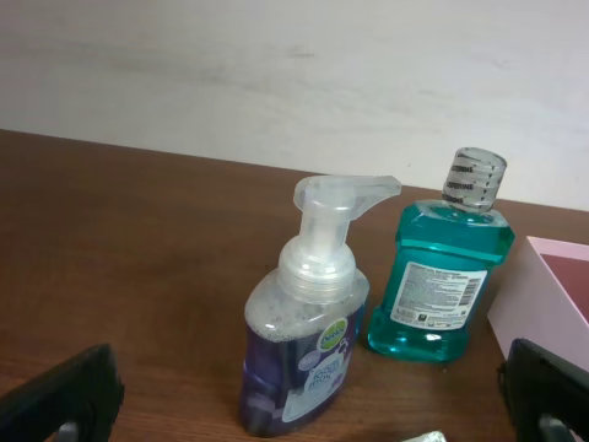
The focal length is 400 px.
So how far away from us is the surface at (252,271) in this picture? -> ~0.398 metres
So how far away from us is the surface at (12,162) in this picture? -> ~0.547 metres
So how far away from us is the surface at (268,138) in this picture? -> ~0.604 metres
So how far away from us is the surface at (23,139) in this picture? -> ~0.618 metres
